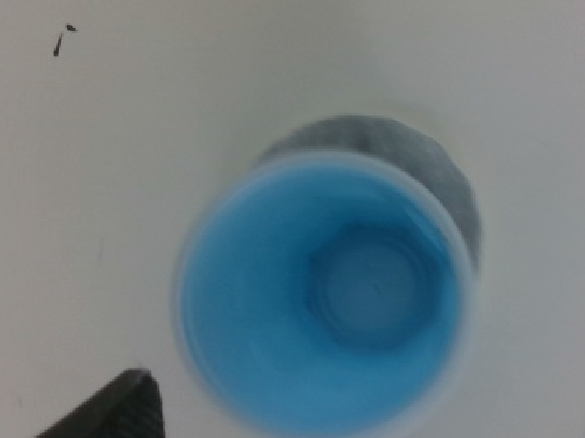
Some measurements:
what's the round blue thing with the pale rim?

a blue cup

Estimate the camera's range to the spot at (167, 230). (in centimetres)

~25.2 centimeters

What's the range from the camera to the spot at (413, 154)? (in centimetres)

~23.0 centimeters

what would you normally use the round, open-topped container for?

it's normally used for holding a drink.

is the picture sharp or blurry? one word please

blurry

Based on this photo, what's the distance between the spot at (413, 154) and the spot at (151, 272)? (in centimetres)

~10.1 centimeters

